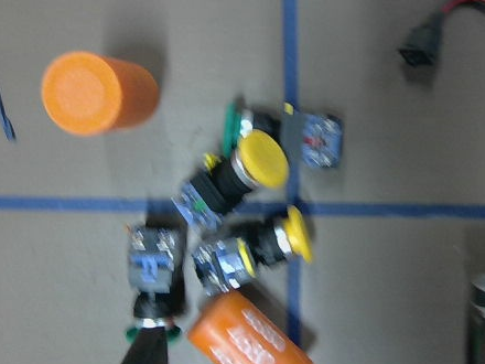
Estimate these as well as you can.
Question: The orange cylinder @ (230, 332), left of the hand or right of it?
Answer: Looks like left.

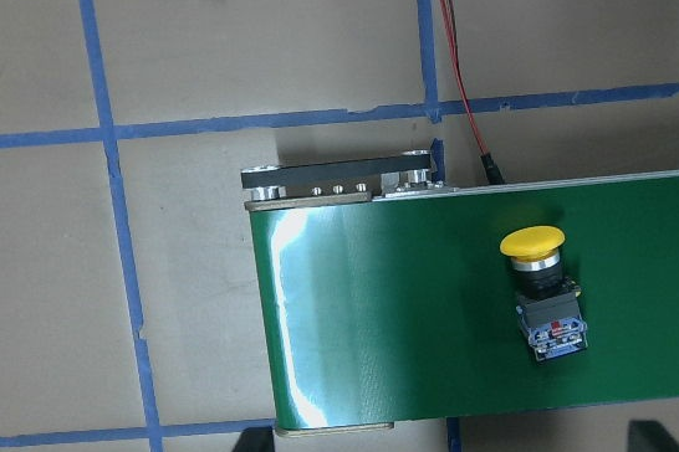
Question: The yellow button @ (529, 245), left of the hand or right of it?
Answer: Looks like right.

